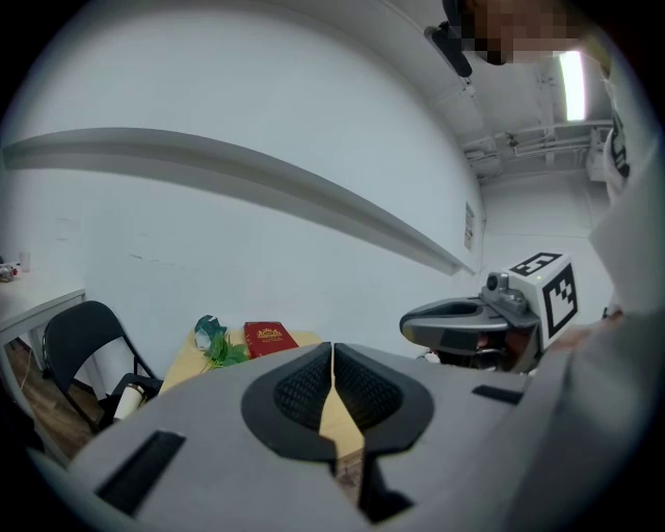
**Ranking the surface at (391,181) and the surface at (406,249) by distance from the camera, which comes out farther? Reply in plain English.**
Farther: the surface at (406,249)

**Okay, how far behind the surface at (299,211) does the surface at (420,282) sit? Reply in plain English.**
I'd say 587 mm.

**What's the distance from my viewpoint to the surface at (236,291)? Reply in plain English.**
The camera is 641 mm from the surface at (236,291).

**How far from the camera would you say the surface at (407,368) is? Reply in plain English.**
62 mm, roughly.

